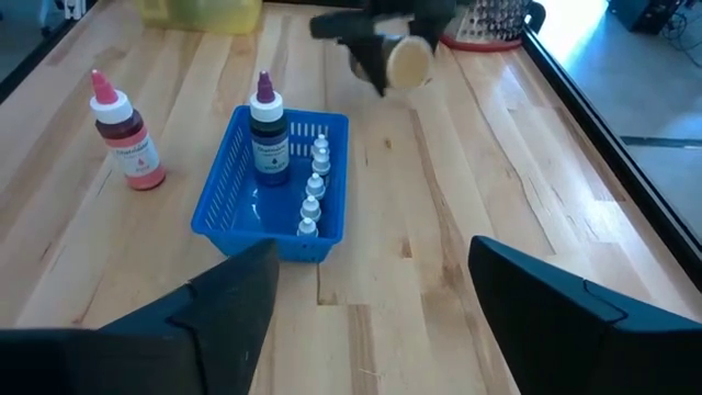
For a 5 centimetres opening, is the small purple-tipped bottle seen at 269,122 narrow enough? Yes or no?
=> Yes
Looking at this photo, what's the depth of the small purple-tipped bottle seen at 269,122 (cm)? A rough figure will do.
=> 30
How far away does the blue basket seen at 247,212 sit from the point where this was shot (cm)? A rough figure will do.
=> 34
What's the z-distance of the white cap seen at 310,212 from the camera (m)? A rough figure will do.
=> 0.30
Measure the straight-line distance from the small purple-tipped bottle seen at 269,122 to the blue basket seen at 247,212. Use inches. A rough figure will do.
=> 4
